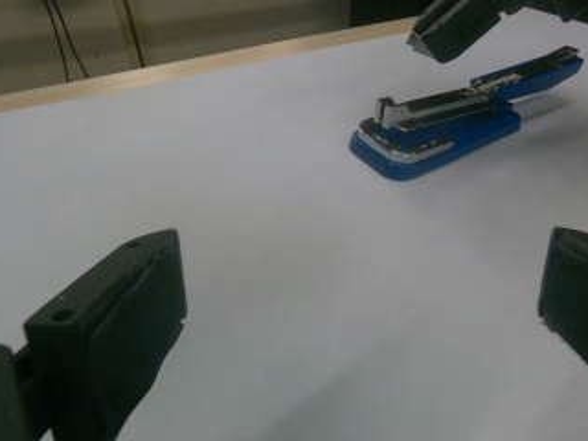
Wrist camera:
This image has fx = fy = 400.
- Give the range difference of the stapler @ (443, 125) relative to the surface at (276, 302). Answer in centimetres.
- 8.2cm
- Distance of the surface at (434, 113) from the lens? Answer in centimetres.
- 25.8cm
